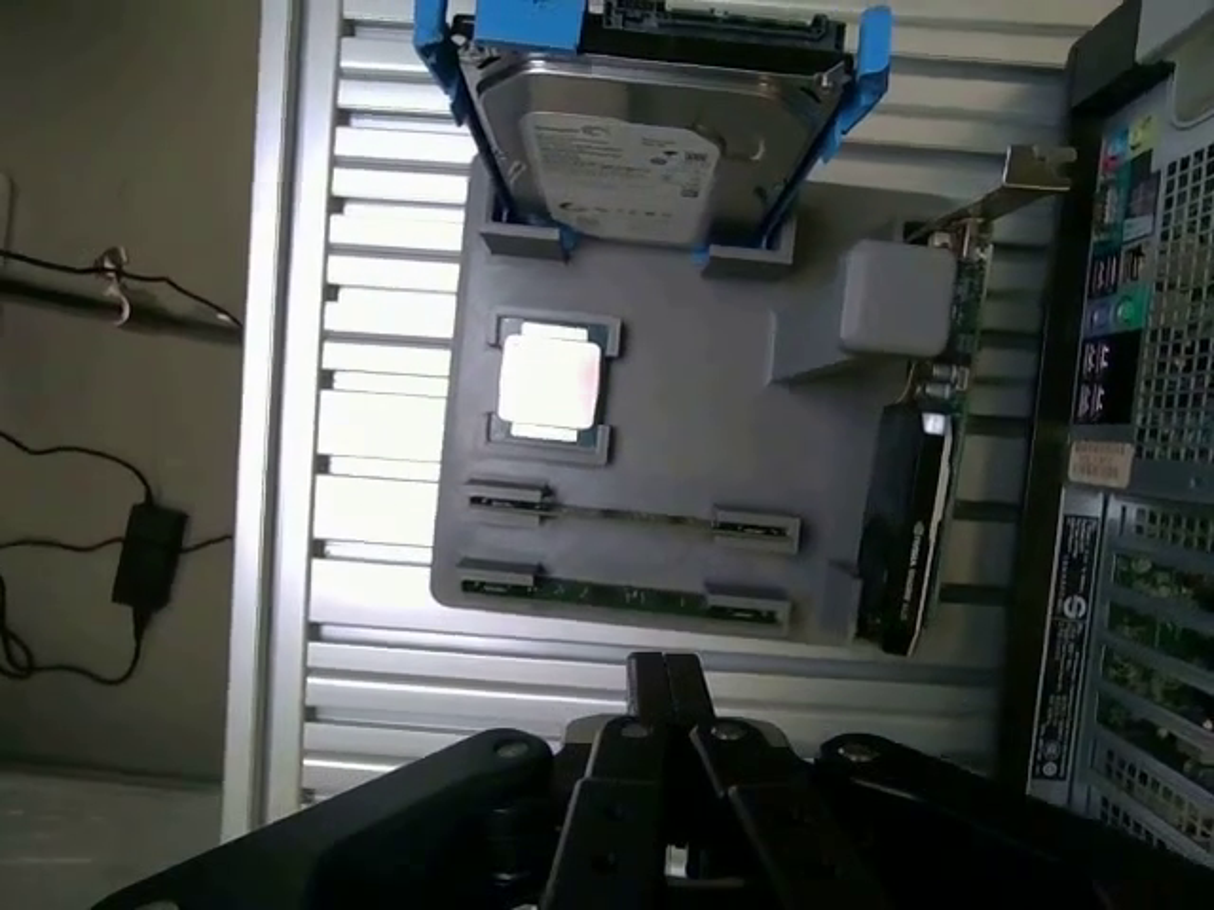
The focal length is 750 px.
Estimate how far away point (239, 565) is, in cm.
35.1
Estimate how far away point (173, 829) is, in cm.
108.1
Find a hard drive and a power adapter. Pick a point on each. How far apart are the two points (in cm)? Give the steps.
Hard drive: pixel (647, 124), depth ≈ 21.1 cm
Power adapter: pixel (154, 539), depth ≈ 121.9 cm
Difference in the image plane ≈ 78.6 cm
Depth difference = 121.9 − 21.1 = 100.8 cm
Distance = √(difference in the image plane² + depth difference²) = √(78.6² + 100.8²) = 127.8 cm
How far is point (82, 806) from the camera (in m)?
1.099
